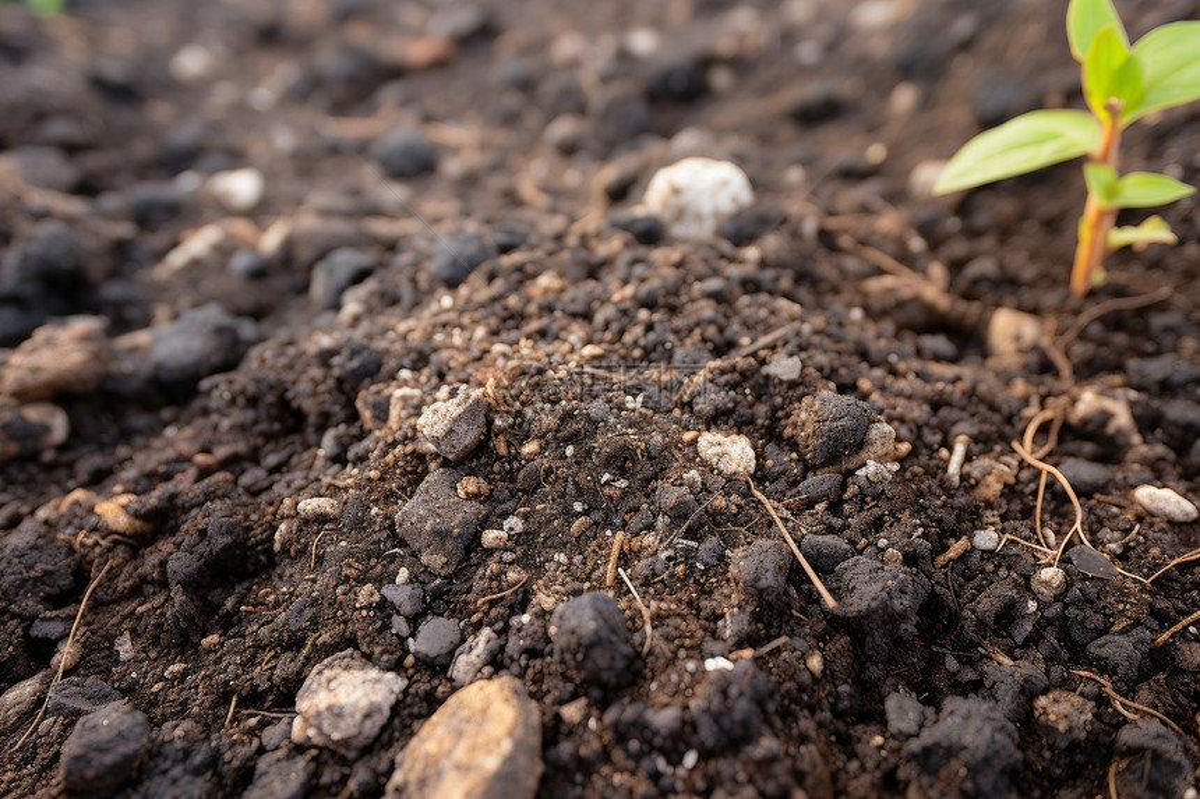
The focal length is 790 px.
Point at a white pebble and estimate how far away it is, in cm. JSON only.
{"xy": [698, 195], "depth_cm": 16.2}
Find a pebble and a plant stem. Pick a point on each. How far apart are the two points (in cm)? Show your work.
Pebble: at (345, 703), depth ≈ 10.3 cm
Plant stem: at (1097, 208), depth ≈ 14.5 cm
Difference across the image ≈ 14.6 cm
Depth difference = 14.5 - 10.3 = 4.2 cm
Distance = sqrt(difference across the image^2 + depth difference^2) = sqrt(14.6^2 + 4.2^2) = 15.2 cm
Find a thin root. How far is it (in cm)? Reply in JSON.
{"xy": [63, 657], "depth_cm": 11.8}
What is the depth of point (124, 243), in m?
0.19
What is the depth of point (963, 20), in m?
0.21
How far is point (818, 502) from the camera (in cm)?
11.8
